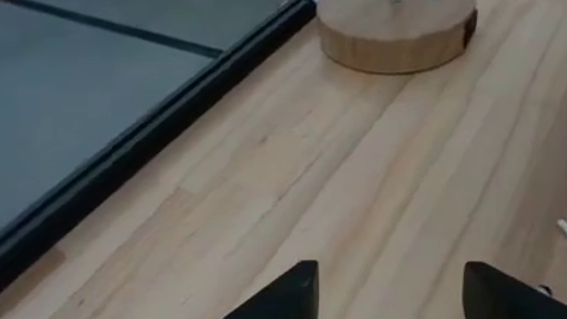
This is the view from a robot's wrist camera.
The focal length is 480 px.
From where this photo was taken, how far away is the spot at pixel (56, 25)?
262.8 cm.
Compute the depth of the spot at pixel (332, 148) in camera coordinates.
34.2 cm.
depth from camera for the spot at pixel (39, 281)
29.7 cm.
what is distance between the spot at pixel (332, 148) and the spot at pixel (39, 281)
20.0 cm.
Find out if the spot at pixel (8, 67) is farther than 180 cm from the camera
Yep.
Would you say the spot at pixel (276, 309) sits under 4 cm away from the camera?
Nope.
